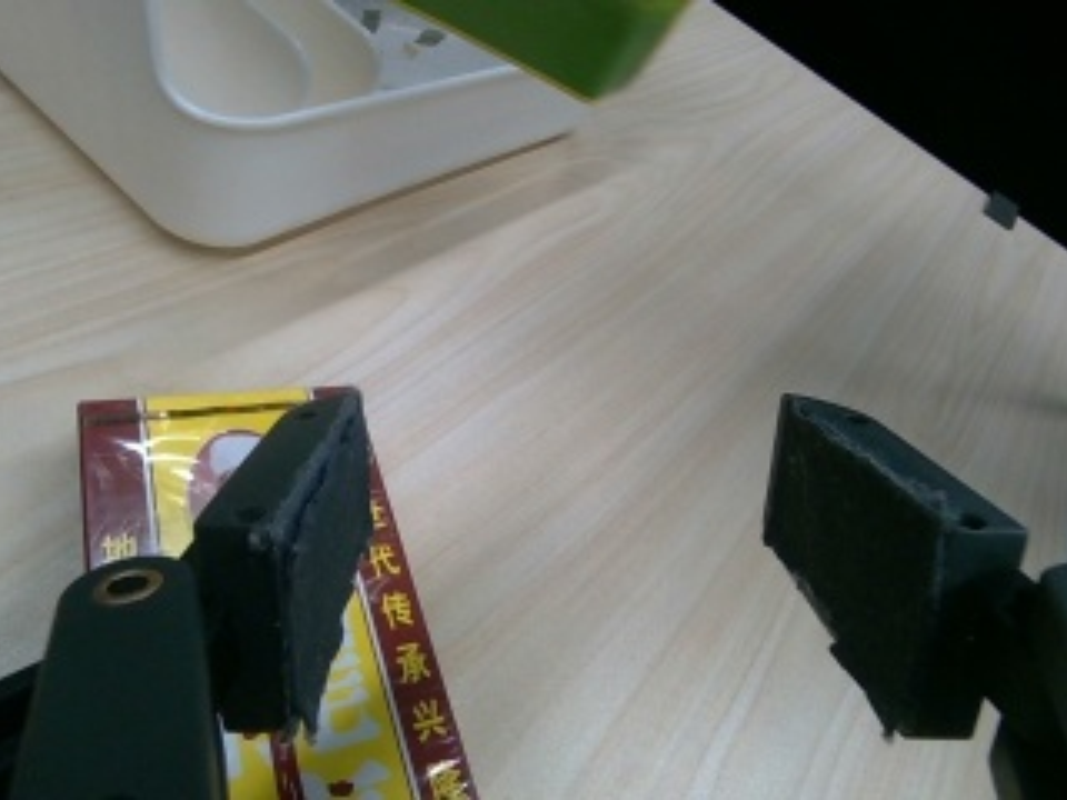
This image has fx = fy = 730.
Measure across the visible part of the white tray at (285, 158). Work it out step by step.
Physical size ~ 20.5 cm
Edges: (51, 123), (578, 123)
Size in the image = 578 - 51 = 527 px
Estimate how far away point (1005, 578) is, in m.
0.069
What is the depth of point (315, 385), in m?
0.202
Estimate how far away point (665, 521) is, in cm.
21.8
